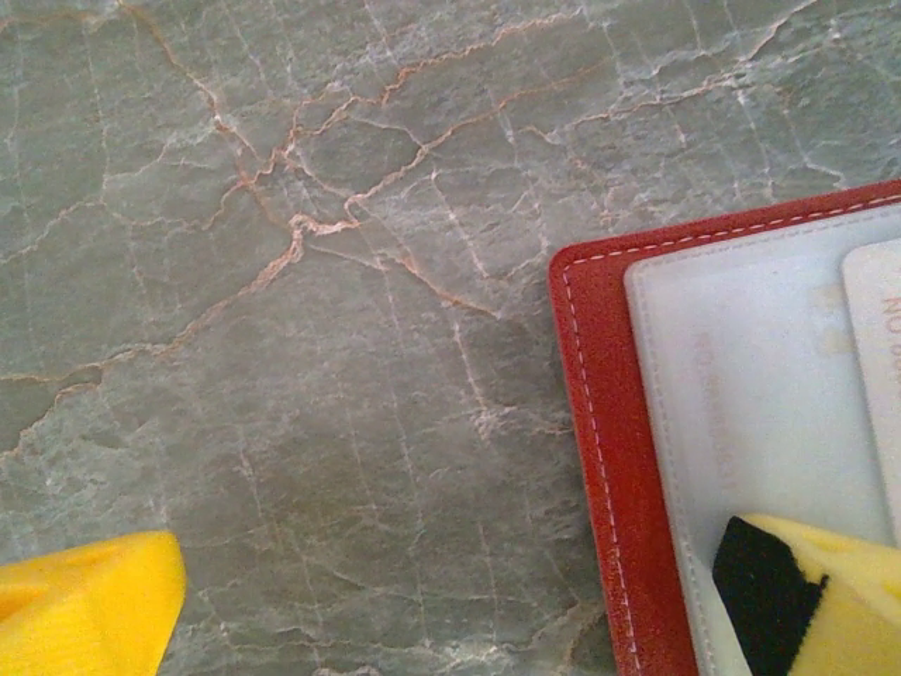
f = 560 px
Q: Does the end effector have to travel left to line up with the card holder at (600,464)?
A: No
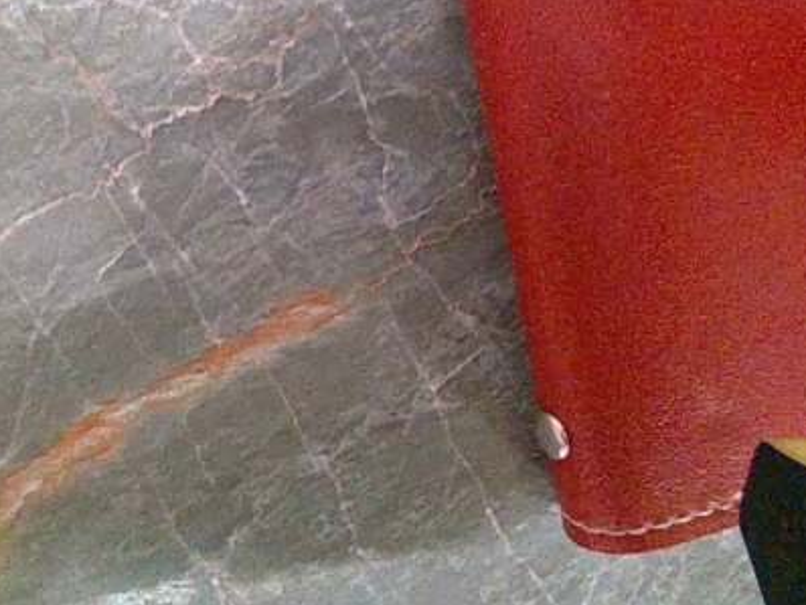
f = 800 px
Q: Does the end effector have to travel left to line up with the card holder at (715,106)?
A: No
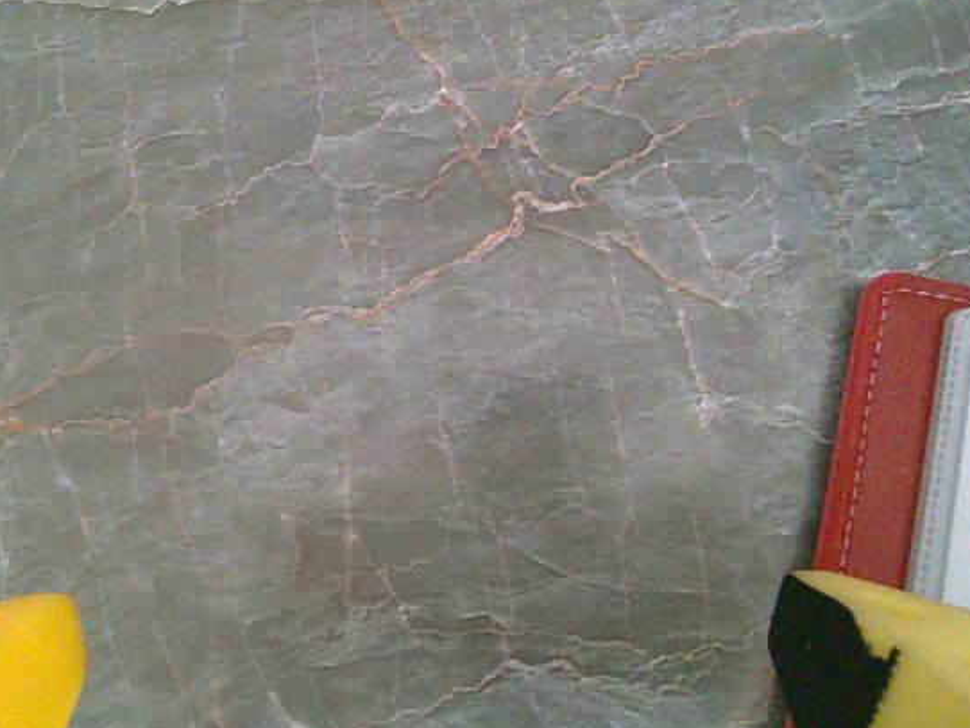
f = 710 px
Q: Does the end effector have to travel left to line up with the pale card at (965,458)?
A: No
